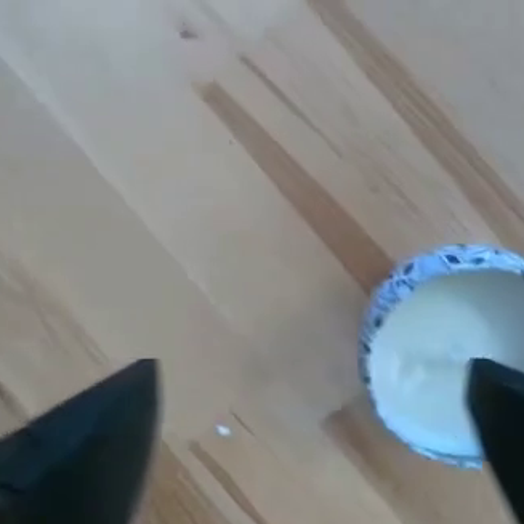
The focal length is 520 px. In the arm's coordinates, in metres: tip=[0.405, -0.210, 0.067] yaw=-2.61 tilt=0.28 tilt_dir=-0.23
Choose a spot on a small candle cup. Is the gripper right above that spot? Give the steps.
Small candle cup: at (431, 356)
Spot straight below the gripper: (348, 310)
Error right in the picture ≈ 0.026 m
Error up in the picture ≈ -0.009 m
Picture right, in the arm's axes = (cos(yaw), sin(yaw)) = (cos(-2.61), sin(-2.61)) = (-0.862, -0.507)
Picture up, in the arm's axes = (-sin(yaw), cos(yaw)) = (0.507, -0.862)
Move = error right × picture right + error up × picture up = 0.026 × (-0.862, -0.507) + (-0.009) × (0.507, -0.862) = (-0.027, -0.005) m
Target = tip + move = (0.405, -0.210) + (-0.027, -0.005) = (0.378, -0.215) m
Distance to move = √((-0.027)² + (-0.005)²) = 0.027 m
Lined up (within 0.02 m)? 0.027 ≥ 0.02, so no
